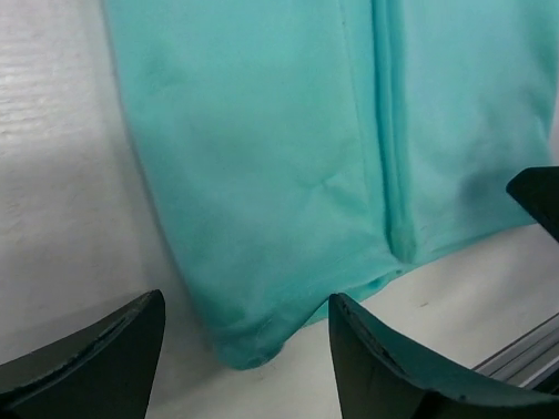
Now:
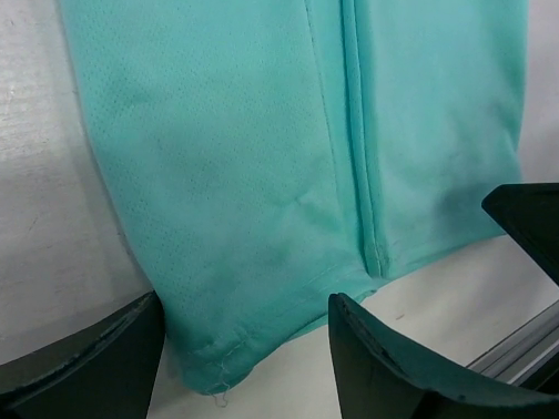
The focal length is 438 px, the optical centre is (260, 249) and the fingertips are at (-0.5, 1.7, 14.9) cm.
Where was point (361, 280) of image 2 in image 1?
[386, 261]
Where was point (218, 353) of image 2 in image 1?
[251, 328]
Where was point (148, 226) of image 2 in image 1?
[180, 204]
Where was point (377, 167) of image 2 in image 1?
[406, 152]
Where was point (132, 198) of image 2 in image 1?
[166, 177]
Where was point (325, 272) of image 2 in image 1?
[351, 252]
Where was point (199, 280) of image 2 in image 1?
[229, 257]
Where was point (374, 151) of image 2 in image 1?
[403, 136]
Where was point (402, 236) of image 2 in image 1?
[429, 222]
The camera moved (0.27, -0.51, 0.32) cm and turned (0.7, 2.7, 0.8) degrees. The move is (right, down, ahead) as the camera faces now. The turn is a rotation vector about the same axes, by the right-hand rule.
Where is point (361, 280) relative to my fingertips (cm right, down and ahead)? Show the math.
Same point in image 1: (386, 261)
Lens distortion: small, but the shift is too small to rely on once the turn is undone
Estimated depth ≈ 17.4 cm
Right of the camera = (x - centre x) × depth / focal length = (361 - 260) × 17.4 / 438 = 4.0 cm
Down from the camera = (y - centre y) × depth / focal length = (280 - 249) × 17.4 / 438 = 1.2 cm
From the fingertips = (right, down, depth) - fingertips = (4.0, 1.2, 17.4) - (-0.5, 1.7, 14.9) = (4.5, -0.5, 2.5) cm
Between the fingers? no
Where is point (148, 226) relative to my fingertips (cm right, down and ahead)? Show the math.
Same point in image 1: (180, 204)
Lens distortion: small
Without the rotation = (180, 204) rotated by (-0.7, -2.7, -0.8) degrees = (158, 210)
Parallax in y = 210 - 226 = -16 px
Pixels from centre = 210 - 249 = -39 px
Depth = (focal length × move down - pixels from centre × move ahead) / parallax = (438 × (-0.51) - (-39) × 0.32) / (-16) = (-223.38 - (-12.48)) / (-16) = -210.9 / (-16) = 13.2 cm
Right of the camera = (x - centre x) × depth / focal length = (148 - 260) × 13.2 / 438 = -3.4 cm
Down from the camera = (y - centre y) × depth / focal length = (226 - 249) × 13.2 / 438 = -0.7 cm
From the fingertips = (right, down, depth) - fingertips = (-3.4, -0.7, 13.2) - (-0.5, 1.7, 14.9) = (-2.9, -2.4, -1.7) cm
Between the fingers? no
